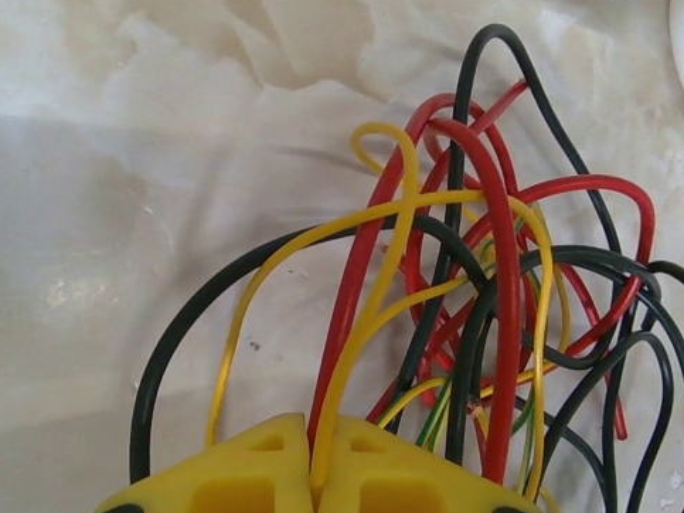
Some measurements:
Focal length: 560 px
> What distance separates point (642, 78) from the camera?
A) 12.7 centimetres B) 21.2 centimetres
B)
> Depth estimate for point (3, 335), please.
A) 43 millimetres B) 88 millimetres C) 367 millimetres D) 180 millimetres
B)
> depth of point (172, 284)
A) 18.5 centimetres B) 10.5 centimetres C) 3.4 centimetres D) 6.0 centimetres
B)
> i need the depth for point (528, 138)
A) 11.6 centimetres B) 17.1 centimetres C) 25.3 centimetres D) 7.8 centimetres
B)
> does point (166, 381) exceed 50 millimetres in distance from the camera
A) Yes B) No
A)
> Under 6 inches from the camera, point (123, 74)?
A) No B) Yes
B)
